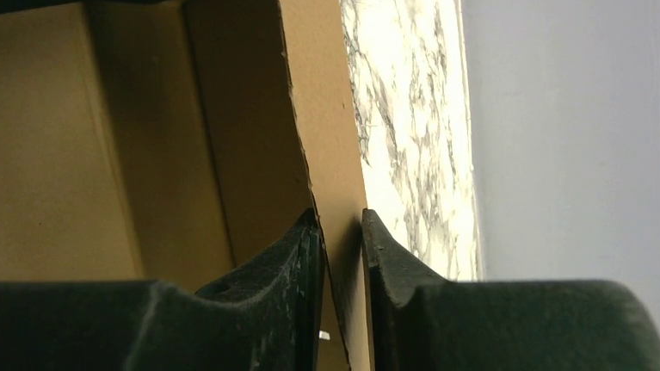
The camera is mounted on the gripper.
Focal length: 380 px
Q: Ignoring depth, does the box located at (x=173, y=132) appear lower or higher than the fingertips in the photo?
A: higher
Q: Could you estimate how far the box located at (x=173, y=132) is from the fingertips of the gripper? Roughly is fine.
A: 10 cm
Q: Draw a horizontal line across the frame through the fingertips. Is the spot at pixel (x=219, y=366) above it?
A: no
